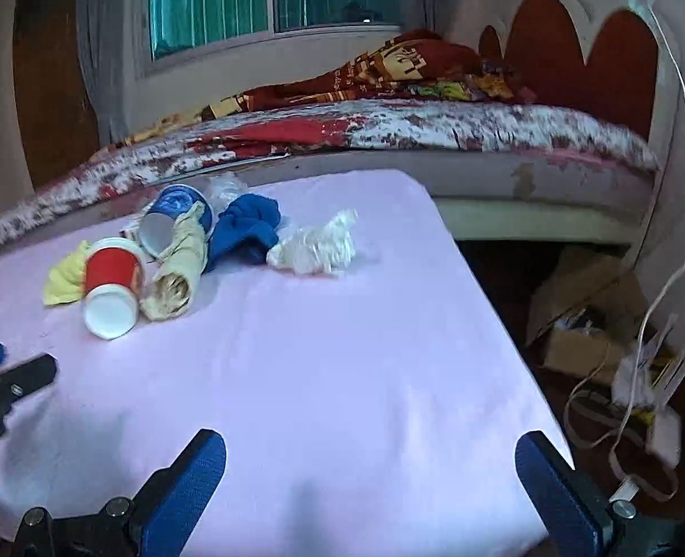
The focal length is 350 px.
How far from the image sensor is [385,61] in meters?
1.256

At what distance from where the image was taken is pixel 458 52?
1.169 meters

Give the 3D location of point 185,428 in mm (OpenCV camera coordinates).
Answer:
(-97, 86, 180)

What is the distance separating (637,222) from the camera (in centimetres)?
68.7

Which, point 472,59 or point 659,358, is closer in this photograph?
point 659,358

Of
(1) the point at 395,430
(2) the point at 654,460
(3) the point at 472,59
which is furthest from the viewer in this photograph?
(3) the point at 472,59

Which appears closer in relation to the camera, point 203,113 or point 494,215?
point 494,215

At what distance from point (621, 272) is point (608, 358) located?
0.314 m

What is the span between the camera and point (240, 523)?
0.430 feet

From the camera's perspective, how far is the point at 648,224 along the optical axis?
678mm

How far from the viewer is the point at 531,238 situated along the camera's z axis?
2.393 ft

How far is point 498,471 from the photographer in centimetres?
13.7

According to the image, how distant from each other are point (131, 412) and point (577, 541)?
0.249 m

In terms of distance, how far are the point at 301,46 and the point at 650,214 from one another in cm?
187.4

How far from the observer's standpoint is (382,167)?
24.61 inches

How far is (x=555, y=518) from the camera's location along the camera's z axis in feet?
0.201

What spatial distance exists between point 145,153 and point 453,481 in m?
0.765

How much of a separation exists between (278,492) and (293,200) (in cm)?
40.0

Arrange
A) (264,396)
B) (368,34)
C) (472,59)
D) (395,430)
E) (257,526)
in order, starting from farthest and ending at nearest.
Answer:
1. (368,34)
2. (472,59)
3. (264,396)
4. (395,430)
5. (257,526)

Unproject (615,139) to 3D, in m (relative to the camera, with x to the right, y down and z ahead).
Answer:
(0.622, -0.363, 0.585)

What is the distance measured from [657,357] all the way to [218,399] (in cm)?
102.5

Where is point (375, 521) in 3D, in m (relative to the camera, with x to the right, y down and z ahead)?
(0.013, 0.108, 0.129)

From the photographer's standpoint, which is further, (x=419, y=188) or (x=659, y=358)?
(x=659, y=358)
